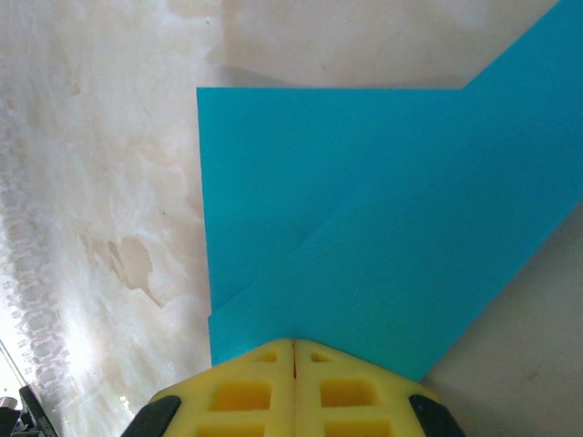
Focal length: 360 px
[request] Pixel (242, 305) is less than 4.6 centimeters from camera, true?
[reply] Nope.
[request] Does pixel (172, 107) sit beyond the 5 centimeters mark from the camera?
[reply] Yep.
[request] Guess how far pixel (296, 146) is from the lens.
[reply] Around 7.6 centimeters.
